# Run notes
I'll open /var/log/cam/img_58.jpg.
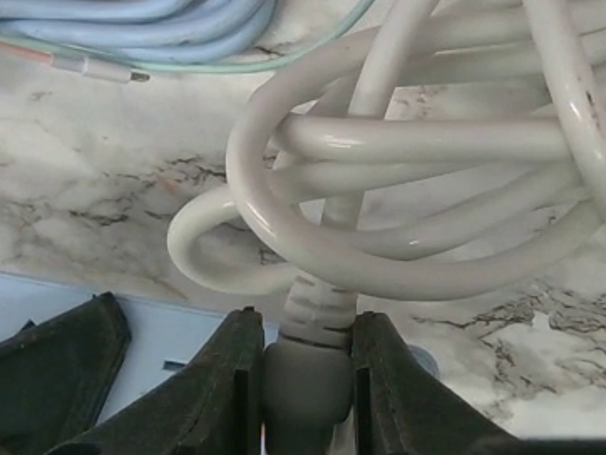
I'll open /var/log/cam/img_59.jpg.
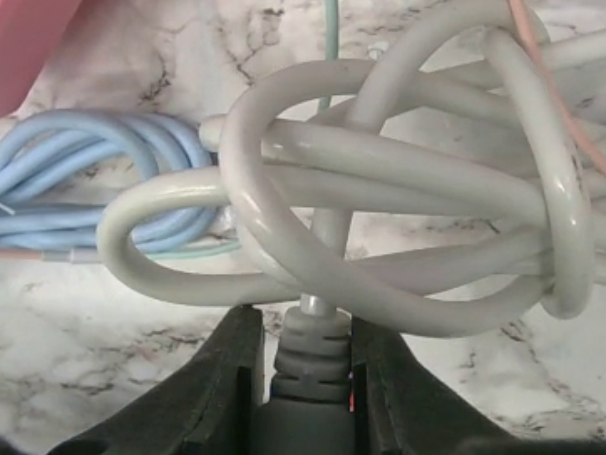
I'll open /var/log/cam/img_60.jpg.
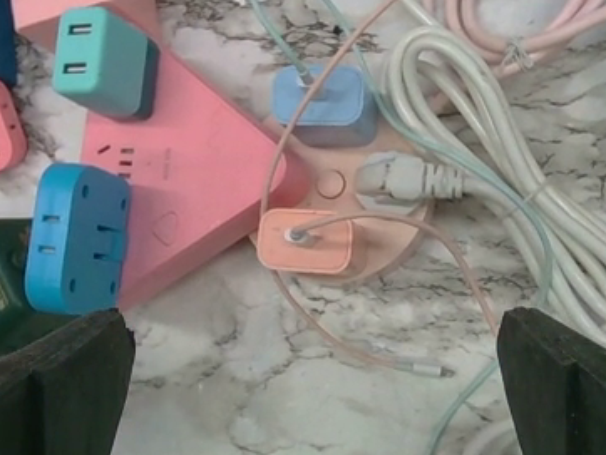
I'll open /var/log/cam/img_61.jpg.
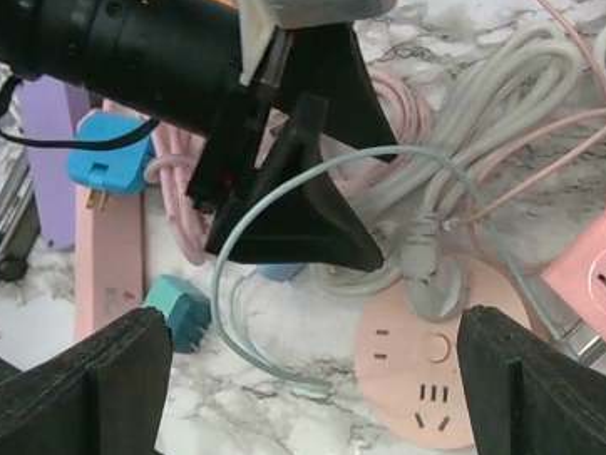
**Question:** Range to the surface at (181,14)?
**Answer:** 255 mm.

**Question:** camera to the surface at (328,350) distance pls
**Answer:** 407 mm.

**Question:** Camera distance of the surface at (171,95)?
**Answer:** 262 mm.

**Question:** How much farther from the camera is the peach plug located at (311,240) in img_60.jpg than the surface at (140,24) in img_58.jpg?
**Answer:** 77 mm.

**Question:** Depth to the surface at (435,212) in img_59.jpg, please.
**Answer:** 124 mm.

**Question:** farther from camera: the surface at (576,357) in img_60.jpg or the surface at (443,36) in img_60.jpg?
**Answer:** The surface at (443,36) in img_60.jpg.

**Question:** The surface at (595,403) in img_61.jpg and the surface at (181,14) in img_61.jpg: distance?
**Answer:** 217 mm.

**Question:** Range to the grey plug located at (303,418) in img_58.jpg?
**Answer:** 131 mm.

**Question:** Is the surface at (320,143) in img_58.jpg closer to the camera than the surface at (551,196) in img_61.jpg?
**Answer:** Yes.

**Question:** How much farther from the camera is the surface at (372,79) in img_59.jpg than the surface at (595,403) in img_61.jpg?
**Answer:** 39 mm.

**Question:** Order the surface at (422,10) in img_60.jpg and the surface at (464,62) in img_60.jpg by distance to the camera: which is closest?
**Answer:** The surface at (464,62) in img_60.jpg.

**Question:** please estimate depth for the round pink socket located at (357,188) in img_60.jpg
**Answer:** 313 mm.

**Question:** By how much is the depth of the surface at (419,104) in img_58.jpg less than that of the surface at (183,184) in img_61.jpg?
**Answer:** 261 mm.

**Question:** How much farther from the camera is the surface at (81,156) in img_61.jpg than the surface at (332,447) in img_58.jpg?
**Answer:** 370 mm.

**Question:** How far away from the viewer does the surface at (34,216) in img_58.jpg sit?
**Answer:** 294 mm.

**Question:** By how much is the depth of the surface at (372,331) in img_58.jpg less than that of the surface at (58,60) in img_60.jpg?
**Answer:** 177 mm.

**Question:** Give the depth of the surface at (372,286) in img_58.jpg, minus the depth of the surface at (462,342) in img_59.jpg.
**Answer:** -113 mm.

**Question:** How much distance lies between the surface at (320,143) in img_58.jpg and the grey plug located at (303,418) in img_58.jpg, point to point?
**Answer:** 55 mm.

